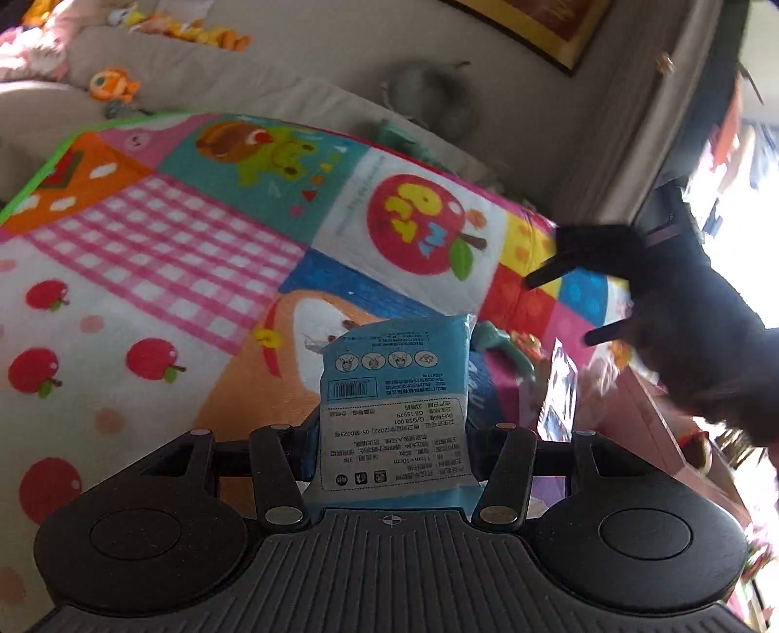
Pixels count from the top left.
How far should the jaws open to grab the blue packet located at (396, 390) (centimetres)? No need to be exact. 5 cm
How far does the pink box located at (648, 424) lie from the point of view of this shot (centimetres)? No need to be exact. 28 cm
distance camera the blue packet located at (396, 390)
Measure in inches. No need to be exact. 5 in
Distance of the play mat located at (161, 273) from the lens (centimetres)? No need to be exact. 21 cm
